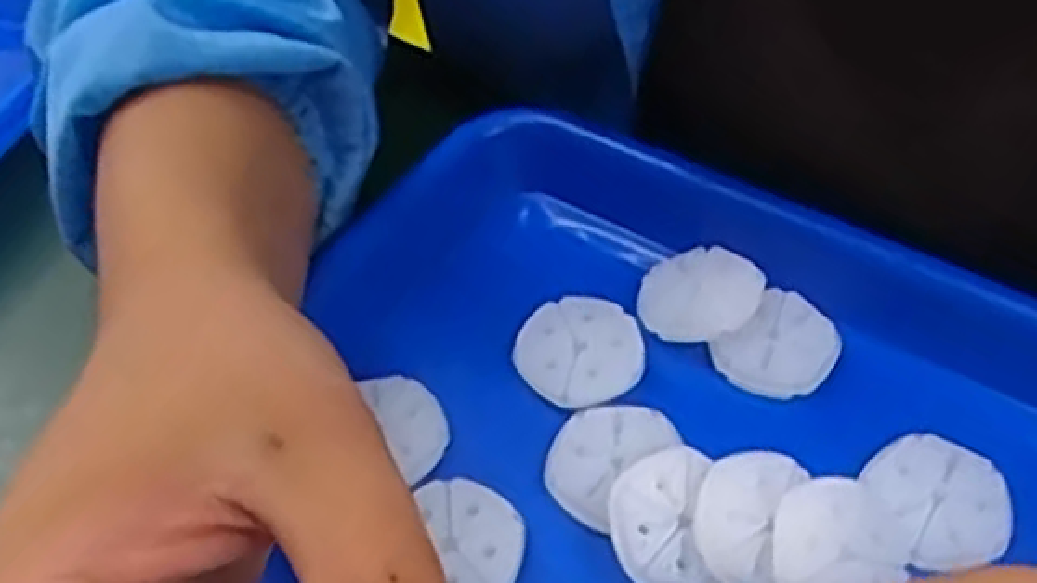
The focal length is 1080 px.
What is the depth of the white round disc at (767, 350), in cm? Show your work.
Edge pixels: (734, 385), (814, 305)
Actual size ≈ 3.4 cm
Size in pixels = √((814 − 734)² + (385 − 305)²) = 113 px
Distance = focal length × actual size / size in pixels = 1080 × 3.4 / 113 = 32.5 cm
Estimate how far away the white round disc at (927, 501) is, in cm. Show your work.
Edge pixels: (859, 481), (1006, 481)
Actual size ≈ 3.9 cm
Size in pixels = 1006 − 859 = 147 px
Distance = focal length × actual size / size in pixels = 1080 × 3.9 / 147 = 28.7 cm
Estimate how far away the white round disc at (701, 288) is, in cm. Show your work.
Edge pixels: (637, 292), (763, 292)
Actual size ≈ 3.9 cm
Size in pixels = 763 − 637 = 126 px
Distance = focal length × actual size / size in pixels = 1080 × 3.9 / 126 = 33.4 cm
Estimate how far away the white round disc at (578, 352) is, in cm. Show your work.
Edge pixels: (511, 356), (645, 356)
Actual size ≈ 4.0 cm
Size in pixels = 645 − 511 = 134 px
Distance = focal length × actual size / size in pixels = 1080 × 4.0 / 134 = 32.2 cm
